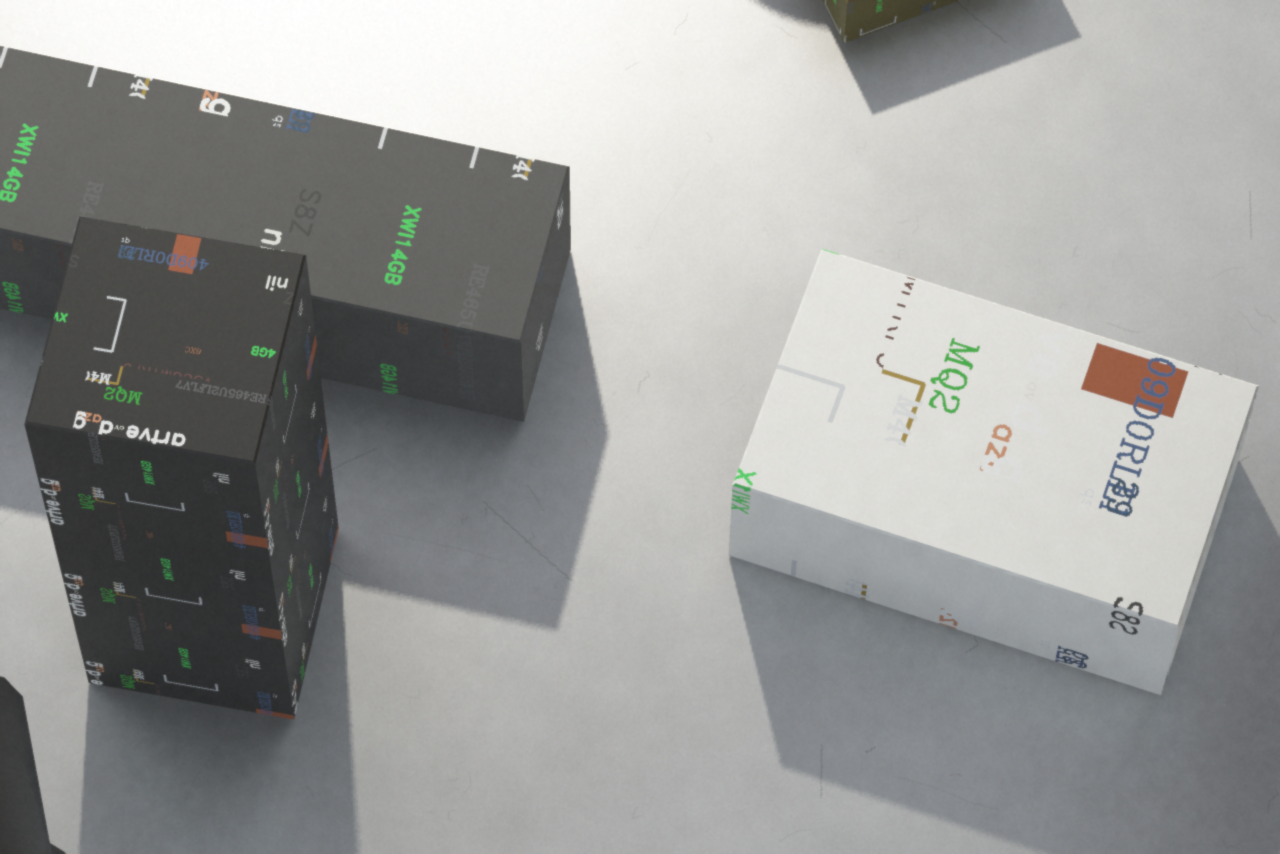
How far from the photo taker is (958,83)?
1.800 m

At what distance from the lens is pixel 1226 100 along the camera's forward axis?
1798mm

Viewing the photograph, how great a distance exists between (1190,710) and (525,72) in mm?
334

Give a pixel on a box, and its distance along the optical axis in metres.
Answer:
(186, 464), 1.517 metres

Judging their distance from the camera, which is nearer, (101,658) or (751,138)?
(101,658)

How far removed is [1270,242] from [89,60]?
426 millimetres

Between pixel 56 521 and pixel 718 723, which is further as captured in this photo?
pixel 718 723

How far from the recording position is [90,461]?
5.015ft

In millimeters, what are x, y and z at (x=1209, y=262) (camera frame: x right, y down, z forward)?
(201, -58, 1771)

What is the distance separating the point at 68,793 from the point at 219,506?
184mm

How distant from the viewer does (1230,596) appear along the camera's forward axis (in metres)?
1.717

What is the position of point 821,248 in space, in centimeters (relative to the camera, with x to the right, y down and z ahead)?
(6.4, -6.3, 177.2)

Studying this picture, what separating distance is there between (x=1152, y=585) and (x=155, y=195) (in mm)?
362

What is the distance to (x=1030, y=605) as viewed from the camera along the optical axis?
1.672 m

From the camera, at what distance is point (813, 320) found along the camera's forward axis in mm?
1693

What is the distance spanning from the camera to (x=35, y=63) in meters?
1.729

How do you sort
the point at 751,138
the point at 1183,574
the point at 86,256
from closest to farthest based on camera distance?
the point at 86,256 → the point at 1183,574 → the point at 751,138

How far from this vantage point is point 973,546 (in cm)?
165.9
